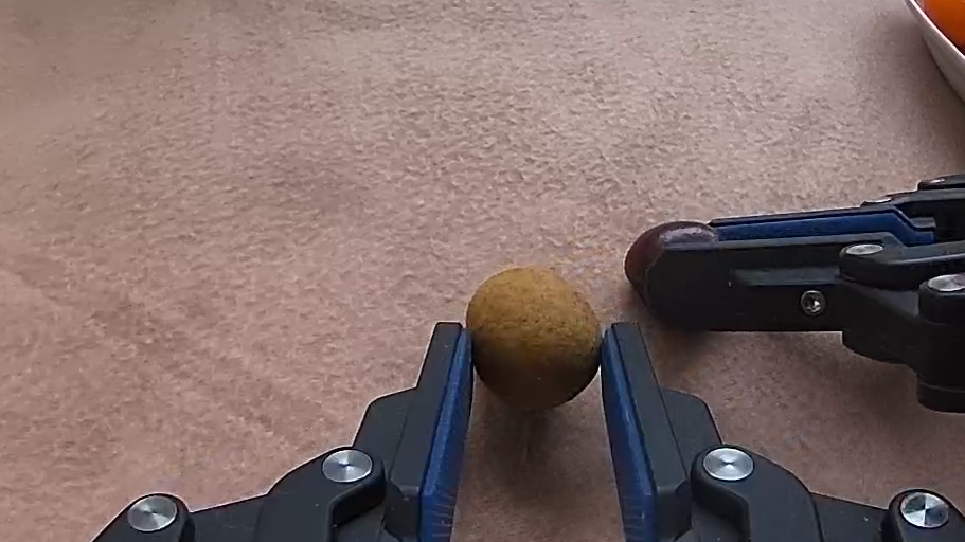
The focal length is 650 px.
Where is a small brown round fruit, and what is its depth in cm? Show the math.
Position in the image: (535, 328)
Edges: (522, 268), (549, 407)
Apparent span = sqrt((549 - 522)^2 + (407 - 268)^2) = 142 px
Real span: about 2.8 cm
Depth = focal length * real span / apparent span = 650 * 2.8 / 142 = 12.8 cm
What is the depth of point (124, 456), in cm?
10.8
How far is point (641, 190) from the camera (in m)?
0.178
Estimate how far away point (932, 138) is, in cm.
21.8
